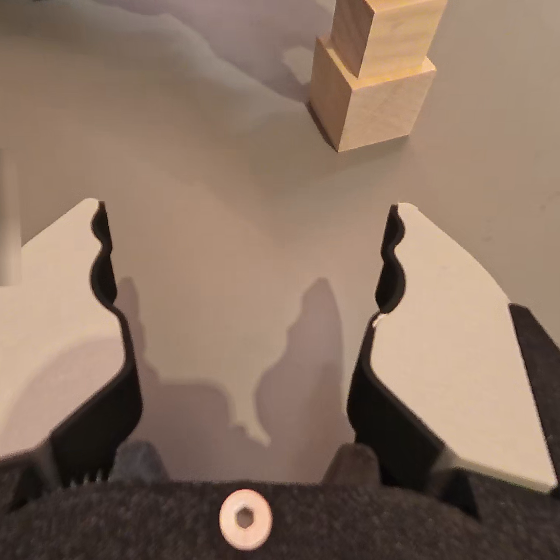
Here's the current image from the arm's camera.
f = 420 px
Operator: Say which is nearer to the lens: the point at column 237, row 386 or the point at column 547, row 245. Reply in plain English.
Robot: Between the point at column 237, row 386 and the point at column 547, row 245, the one more in the foreground is the point at column 237, row 386.
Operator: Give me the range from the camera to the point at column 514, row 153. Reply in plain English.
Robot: From the lens, the point at column 514, row 153 is about 26.6 cm away.
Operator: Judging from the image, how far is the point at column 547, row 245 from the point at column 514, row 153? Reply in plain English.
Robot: The segment joining the point at column 547, row 245 and the point at column 514, row 153 has a length of 6.6 cm.
